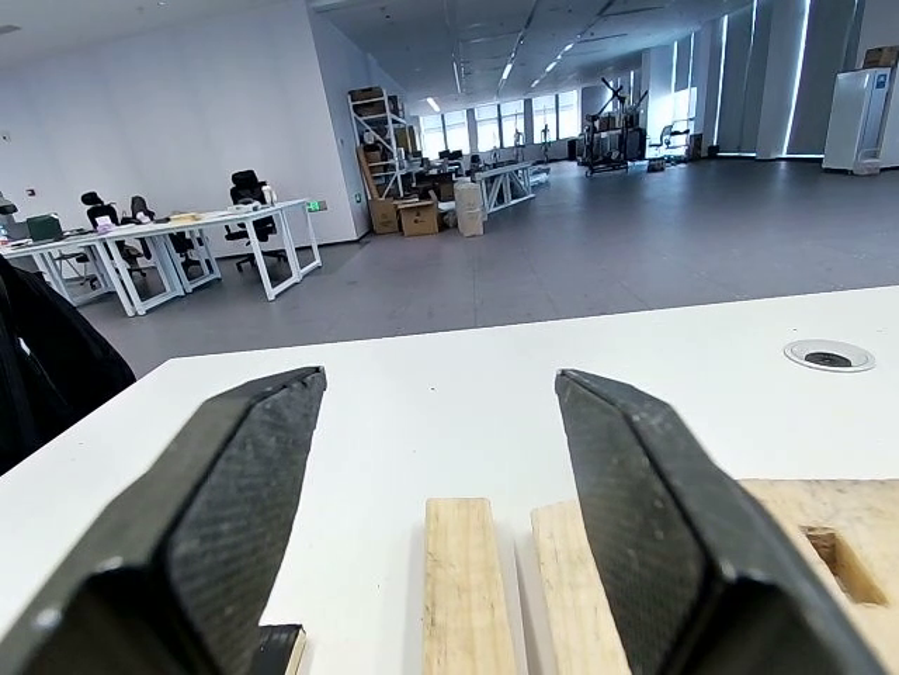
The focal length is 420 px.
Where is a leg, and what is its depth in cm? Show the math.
Location: (471, 592)
Edges: (424, 586), (503, 586)
Span in the image = 503 - 424 = 79 px
True span ≈ 3.4 cm
Distance = focal length · true span / span in the image = 420 · 3.4 / 79 = 18.1 cm
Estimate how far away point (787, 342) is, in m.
0.375
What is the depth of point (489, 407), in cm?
34.8
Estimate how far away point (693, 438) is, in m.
0.064
